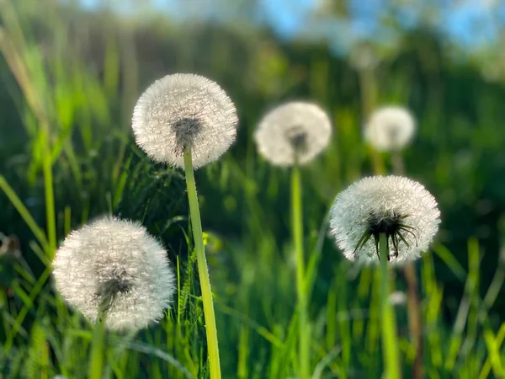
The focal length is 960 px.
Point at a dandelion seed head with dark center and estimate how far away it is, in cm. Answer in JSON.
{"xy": [385, 218], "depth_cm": 36.6}
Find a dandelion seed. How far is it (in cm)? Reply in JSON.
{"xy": [115, 274], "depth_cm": 35.6}
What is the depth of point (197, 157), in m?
0.384
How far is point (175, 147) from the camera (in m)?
0.376
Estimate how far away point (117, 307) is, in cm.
35.9
